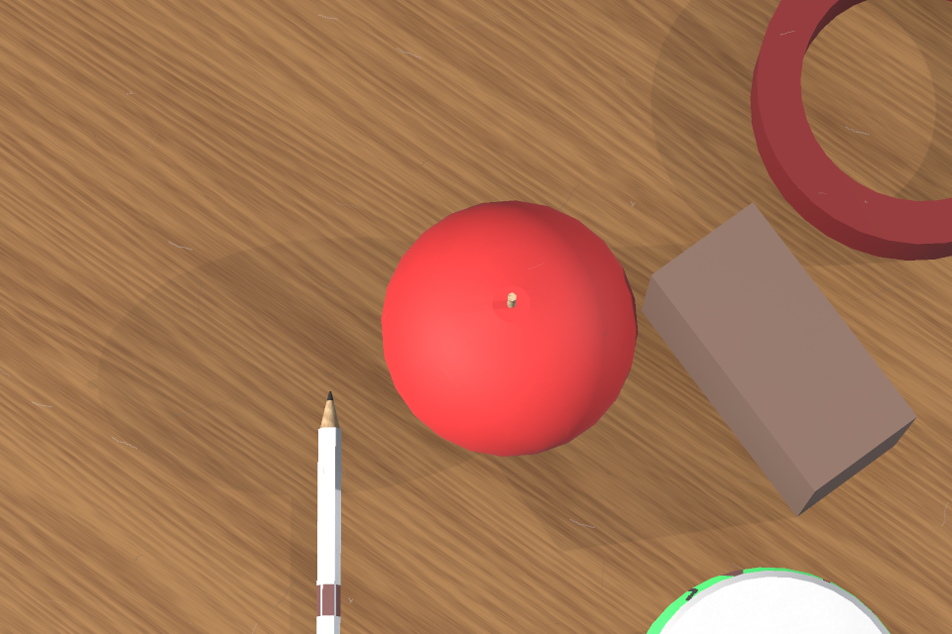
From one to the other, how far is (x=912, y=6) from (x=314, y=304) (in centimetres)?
21.9

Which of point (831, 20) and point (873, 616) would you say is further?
point (831, 20)

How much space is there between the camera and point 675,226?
1.098 meters

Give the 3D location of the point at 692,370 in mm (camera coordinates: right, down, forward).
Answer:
(69, 17, 1080)

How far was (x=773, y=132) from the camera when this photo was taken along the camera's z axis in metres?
1.080

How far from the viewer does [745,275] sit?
1.040 meters

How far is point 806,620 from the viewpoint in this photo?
93.0 cm

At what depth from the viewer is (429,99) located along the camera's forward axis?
1.106 metres

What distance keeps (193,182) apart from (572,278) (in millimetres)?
146

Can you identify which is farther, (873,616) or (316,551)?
(316,551)

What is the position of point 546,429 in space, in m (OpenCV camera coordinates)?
(0.022, 0.034, 1.032)

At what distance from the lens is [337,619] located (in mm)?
1067

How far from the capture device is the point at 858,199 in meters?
1.076

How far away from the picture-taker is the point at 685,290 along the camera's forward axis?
103.9cm

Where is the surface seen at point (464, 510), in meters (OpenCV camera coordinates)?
(-0.004, 0.062, 1.079)

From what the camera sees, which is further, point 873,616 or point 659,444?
point 659,444

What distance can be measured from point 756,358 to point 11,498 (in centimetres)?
24.1

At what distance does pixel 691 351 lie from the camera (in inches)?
41.73

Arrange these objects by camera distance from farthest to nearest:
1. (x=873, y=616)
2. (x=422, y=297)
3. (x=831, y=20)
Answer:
1. (x=831, y=20)
2. (x=422, y=297)
3. (x=873, y=616)

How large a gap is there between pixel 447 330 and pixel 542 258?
3.6cm

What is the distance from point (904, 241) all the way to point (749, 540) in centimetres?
10.7

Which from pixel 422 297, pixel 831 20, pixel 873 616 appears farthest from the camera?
pixel 831 20

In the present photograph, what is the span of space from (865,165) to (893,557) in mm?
128
